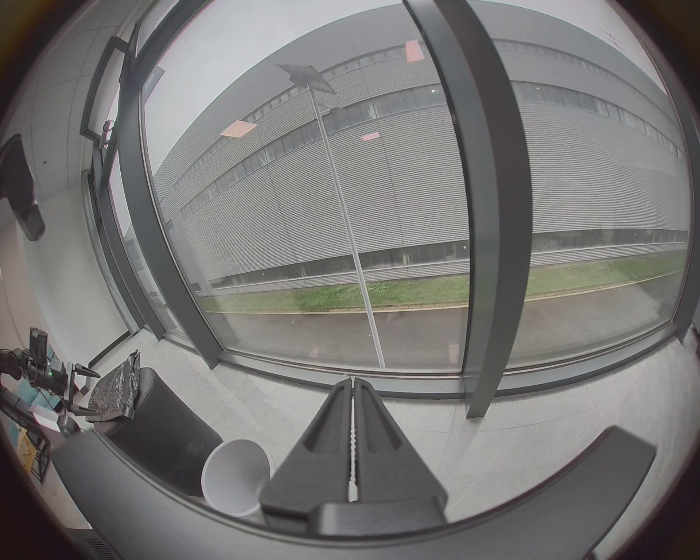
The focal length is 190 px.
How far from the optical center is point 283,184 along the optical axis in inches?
20.25

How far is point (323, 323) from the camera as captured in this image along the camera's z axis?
0.711 m

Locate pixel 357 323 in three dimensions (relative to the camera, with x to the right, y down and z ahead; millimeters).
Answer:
(31, 148, 655)

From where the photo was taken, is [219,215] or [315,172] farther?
[219,215]

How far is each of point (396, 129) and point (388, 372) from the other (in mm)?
795

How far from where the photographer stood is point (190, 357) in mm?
1174

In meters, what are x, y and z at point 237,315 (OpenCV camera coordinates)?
(-0.580, 0.180, 0.893)

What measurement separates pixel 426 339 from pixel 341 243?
16.30 inches

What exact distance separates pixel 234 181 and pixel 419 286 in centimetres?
70.3

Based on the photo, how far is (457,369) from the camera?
60.0 cm

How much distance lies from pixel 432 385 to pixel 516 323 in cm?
41.9

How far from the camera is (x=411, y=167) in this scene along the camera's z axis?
1.300ft

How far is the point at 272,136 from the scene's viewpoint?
45.4 cm

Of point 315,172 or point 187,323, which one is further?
point 187,323

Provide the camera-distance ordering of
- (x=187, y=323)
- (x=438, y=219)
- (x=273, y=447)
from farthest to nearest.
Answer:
(x=187, y=323)
(x=273, y=447)
(x=438, y=219)

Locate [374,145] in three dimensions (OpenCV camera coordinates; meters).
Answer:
(0.063, -0.326, 0.398)

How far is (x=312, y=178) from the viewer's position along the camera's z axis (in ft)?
1.585

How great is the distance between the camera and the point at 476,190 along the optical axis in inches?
12.58

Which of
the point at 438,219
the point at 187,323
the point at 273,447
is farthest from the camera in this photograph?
the point at 187,323

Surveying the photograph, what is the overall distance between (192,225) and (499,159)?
110.7 cm

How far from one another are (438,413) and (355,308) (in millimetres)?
473

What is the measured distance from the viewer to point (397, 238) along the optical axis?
0.485 meters

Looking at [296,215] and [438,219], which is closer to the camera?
[438,219]
